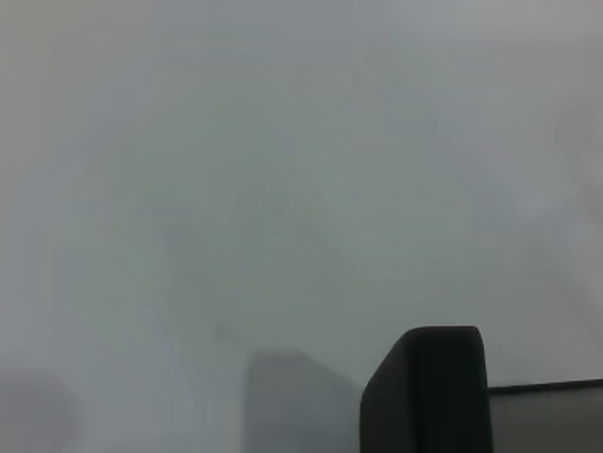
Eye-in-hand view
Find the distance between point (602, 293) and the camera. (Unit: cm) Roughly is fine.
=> 31
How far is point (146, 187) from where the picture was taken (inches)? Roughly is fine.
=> 12
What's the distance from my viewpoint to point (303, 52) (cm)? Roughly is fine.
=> 32
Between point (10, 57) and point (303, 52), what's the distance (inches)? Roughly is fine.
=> 4
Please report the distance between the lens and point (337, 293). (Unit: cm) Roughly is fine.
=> 29
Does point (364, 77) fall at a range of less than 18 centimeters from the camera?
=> Nope
